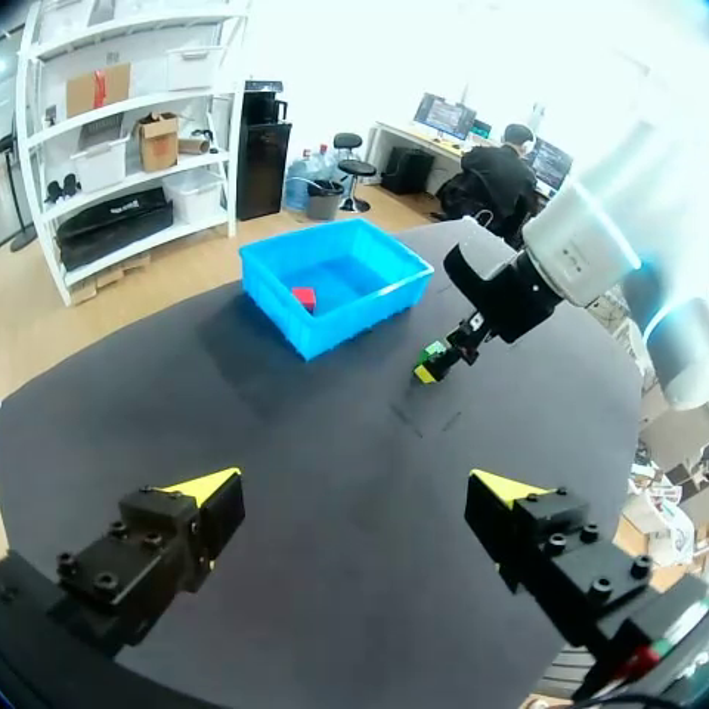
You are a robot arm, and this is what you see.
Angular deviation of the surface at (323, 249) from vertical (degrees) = 4
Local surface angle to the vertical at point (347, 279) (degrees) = 88
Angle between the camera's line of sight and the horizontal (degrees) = 48
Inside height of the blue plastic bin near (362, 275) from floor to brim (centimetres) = 6.8
